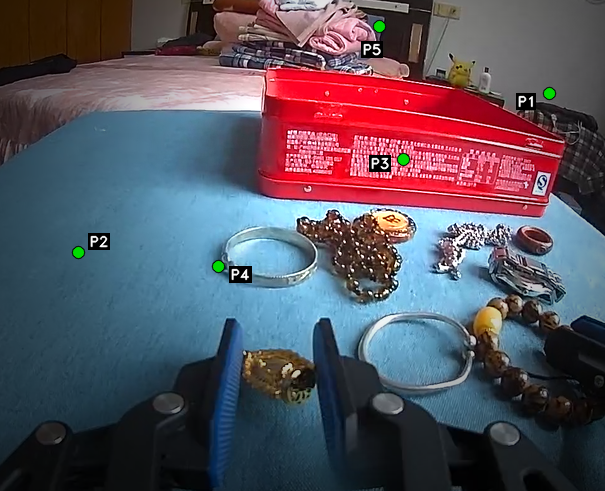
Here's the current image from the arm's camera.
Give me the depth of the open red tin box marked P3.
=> roughly 25.4 cm
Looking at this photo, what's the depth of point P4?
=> roughly 18.8 cm
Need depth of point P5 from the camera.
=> roughly 217.4 cm
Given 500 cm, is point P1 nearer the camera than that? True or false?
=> true
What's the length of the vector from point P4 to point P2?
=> roughly 7.9 cm
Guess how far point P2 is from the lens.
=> roughly 18.3 cm
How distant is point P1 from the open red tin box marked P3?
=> roughly 241.6 cm
